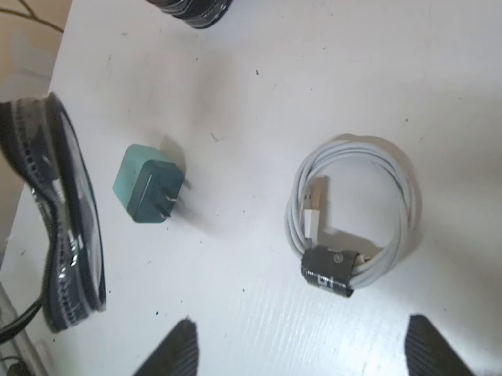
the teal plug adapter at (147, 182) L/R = left
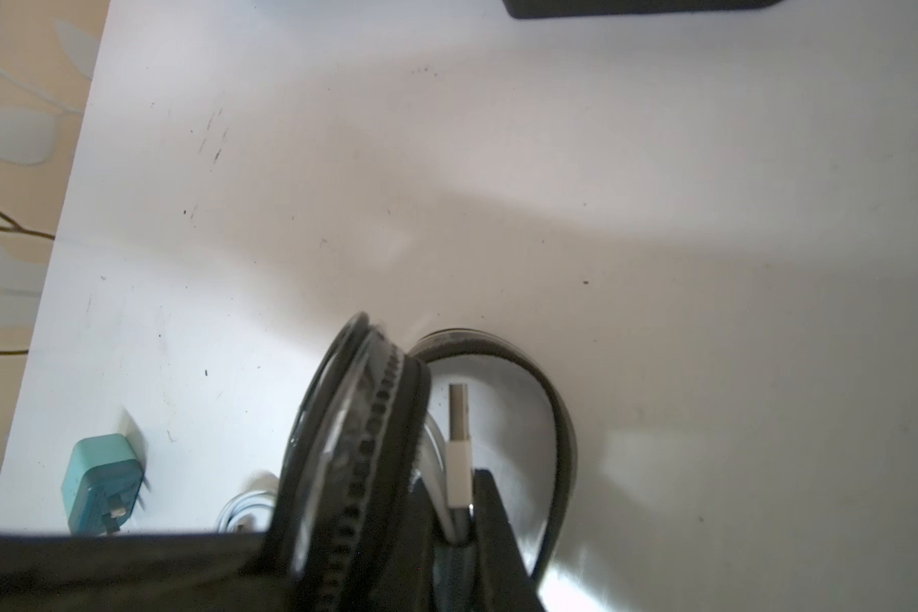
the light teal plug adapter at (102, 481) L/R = left
